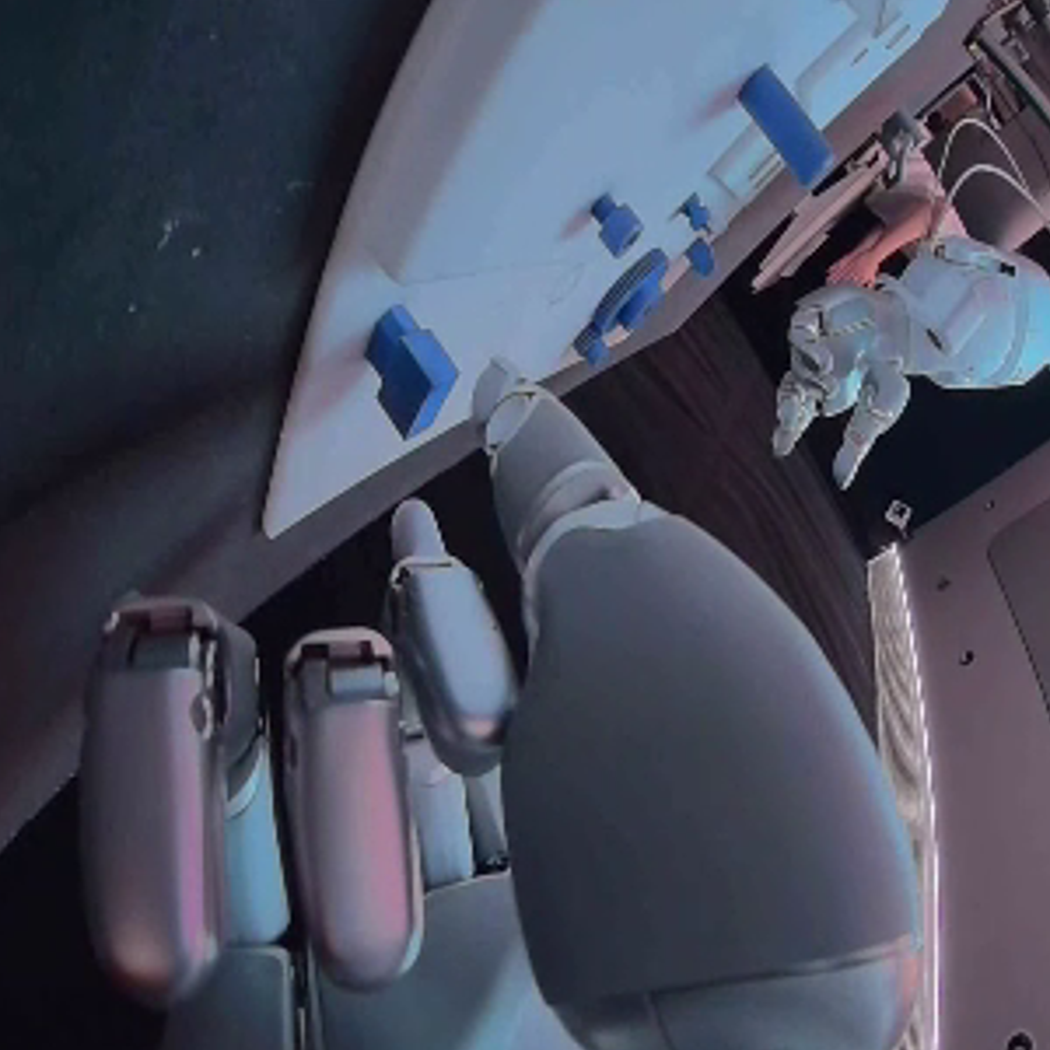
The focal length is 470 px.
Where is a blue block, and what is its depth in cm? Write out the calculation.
Location: (418, 376)
Opposite edges: (380, 396), (437, 339)
Size in pixels = √((437 − 380)² + (396 − 339)²) = 81 px
Physical size ≈ 2.2 cm
Depth = focal length × physical size / size in pixels = 470 × 2.2 / 81 = 12.8 cm
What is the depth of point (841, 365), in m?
0.347
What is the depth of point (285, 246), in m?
0.085
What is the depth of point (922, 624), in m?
2.045
